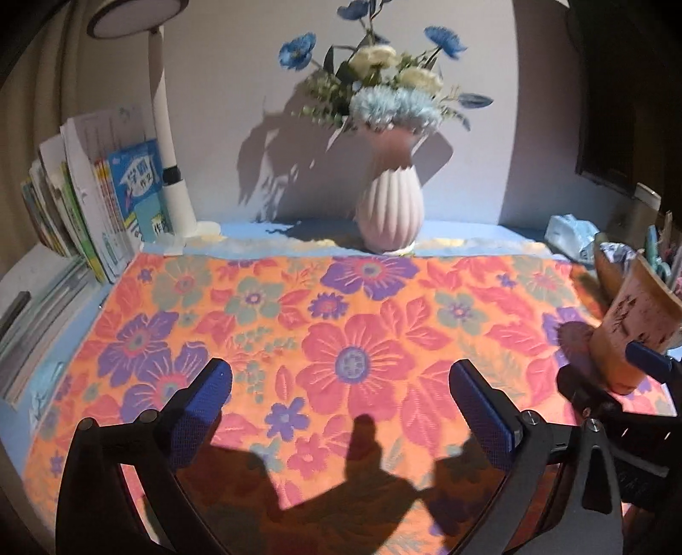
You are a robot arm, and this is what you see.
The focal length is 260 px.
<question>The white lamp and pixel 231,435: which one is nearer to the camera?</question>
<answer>pixel 231,435</answer>
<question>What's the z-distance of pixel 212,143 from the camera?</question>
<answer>It's 38.5 cm away.</answer>
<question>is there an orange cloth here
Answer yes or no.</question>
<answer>Yes</answer>
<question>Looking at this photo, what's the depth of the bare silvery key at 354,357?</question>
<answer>I can't see the bare silvery key here.</answer>
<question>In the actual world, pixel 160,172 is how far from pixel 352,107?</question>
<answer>Looks like 40.1 cm.</answer>
